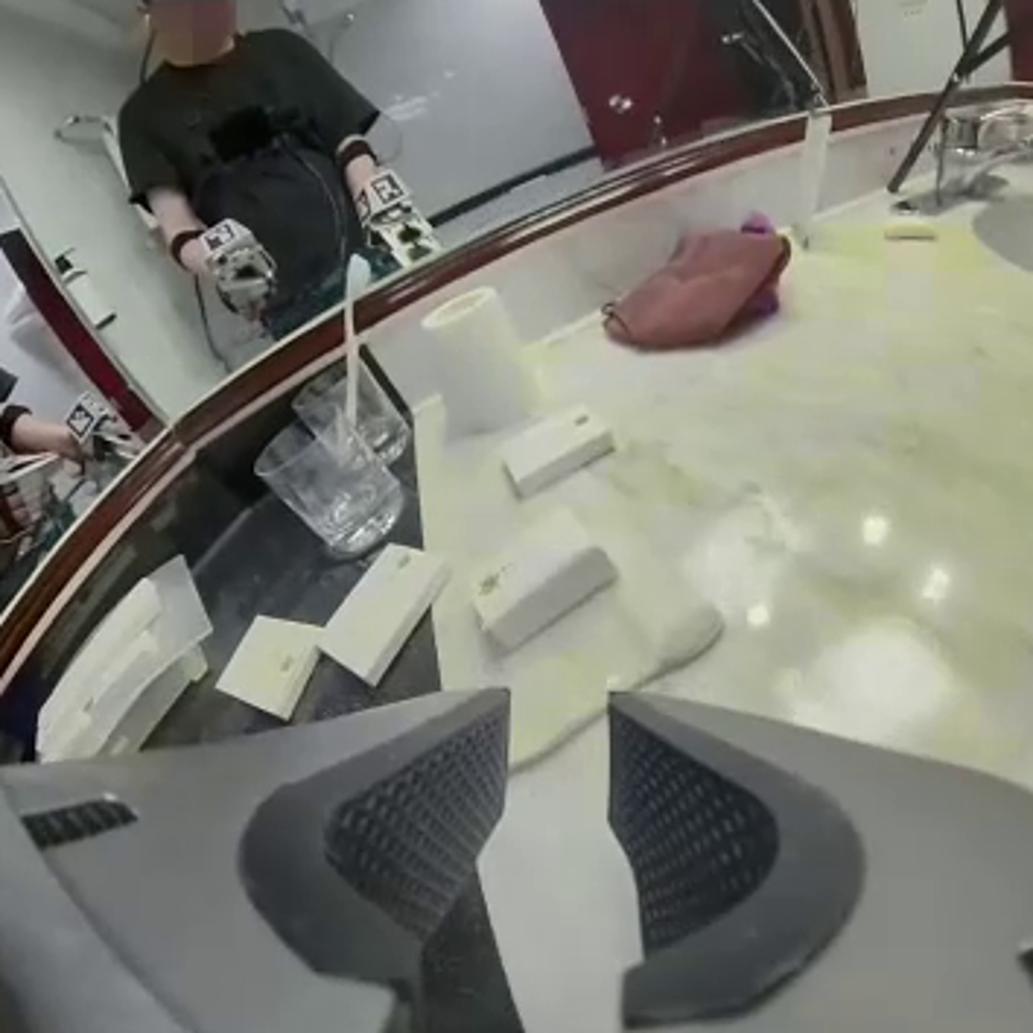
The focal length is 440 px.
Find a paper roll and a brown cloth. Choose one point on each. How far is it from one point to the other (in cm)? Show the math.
Paper roll: at (480, 366), depth ~ 34.4 cm
Brown cloth: at (719, 278), depth ~ 35.4 cm
Difference across the image ~ 21.9 cm
Depth difference = 35.4 - 34.4 = 1.0 cm
Distance = sqrt(difference across the image**2 + depth difference**2) = sqrt(21.9**2 + 1.0**2) = 21.9 cm
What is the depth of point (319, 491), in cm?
28.8
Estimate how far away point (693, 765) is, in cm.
7.0
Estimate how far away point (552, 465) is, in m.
0.288
